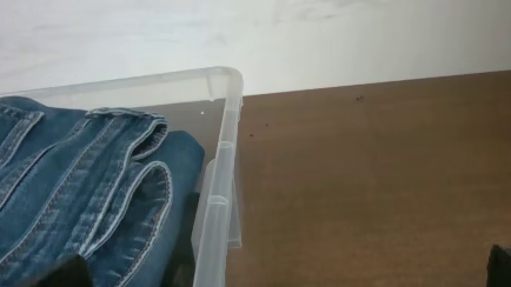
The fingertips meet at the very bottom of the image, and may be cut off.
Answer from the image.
Would the gripper still be short of the blue garment at 35,182 after advancing 9.6 centimeters in the direction it points? yes
How far sideways must you move the gripper to be aligned with the blue garment at 35,182? Roughly is fine. Reply in plain English. Should be 15 centimeters left.
